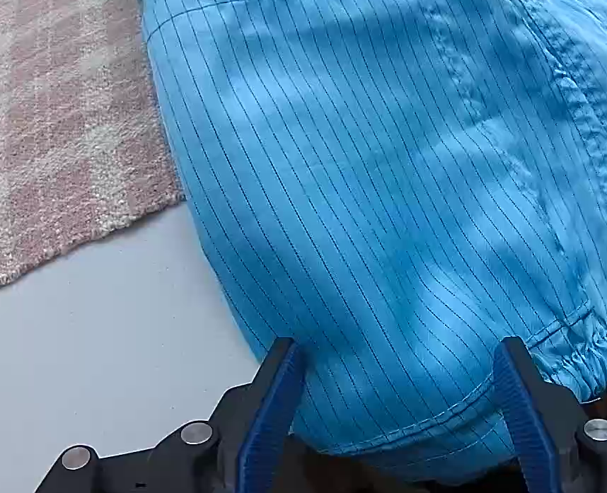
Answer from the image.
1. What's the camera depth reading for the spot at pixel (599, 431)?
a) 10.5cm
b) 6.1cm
b
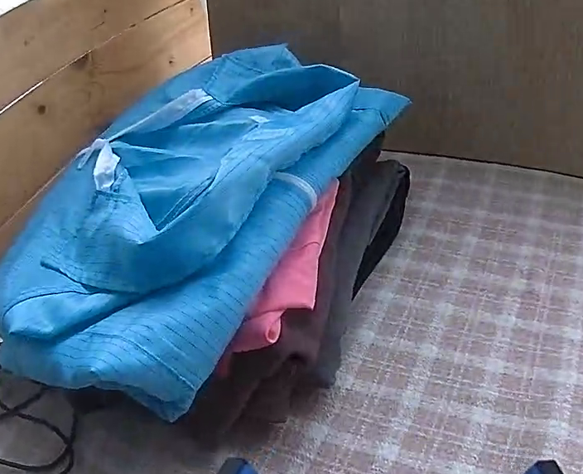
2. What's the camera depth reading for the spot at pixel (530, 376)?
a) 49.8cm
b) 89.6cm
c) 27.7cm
c
